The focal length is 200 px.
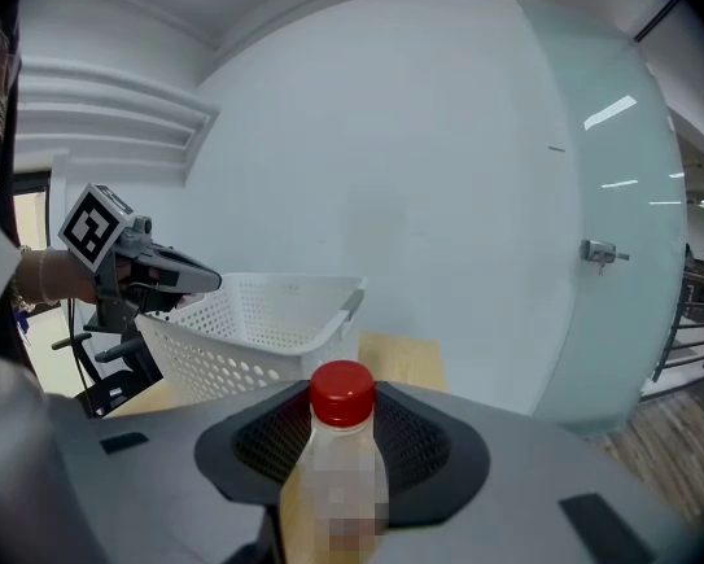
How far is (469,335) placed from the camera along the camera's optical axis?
30.67 inches

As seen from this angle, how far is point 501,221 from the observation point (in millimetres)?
642

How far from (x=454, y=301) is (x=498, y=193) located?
466mm

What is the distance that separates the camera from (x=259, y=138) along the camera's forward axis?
89.1 centimetres

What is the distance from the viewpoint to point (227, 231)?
112.1cm

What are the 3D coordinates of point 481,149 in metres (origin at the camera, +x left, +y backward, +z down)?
(-0.504, -0.600, -0.511)

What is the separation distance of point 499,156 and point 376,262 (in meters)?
0.670

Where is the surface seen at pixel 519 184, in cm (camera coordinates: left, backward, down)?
(-64.5, -58.1, -37.4)

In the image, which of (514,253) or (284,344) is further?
(514,253)

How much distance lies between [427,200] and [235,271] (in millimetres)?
1187

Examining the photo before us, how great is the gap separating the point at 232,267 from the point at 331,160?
0.913 meters

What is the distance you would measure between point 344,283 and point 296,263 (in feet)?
2.240

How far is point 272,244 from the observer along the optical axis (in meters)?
1.019

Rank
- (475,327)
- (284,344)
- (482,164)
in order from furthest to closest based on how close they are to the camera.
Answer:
(475,327), (482,164), (284,344)

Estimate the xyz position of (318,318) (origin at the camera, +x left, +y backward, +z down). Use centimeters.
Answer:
(7.3, -41.4, 7.9)

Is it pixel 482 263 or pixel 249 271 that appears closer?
pixel 482 263

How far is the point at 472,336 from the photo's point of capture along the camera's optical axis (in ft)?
2.546

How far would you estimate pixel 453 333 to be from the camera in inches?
31.69

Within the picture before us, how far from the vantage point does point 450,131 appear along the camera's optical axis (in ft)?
2.036

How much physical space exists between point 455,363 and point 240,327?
90.1cm

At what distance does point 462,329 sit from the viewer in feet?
2.580

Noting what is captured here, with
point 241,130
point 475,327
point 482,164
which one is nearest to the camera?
point 482,164
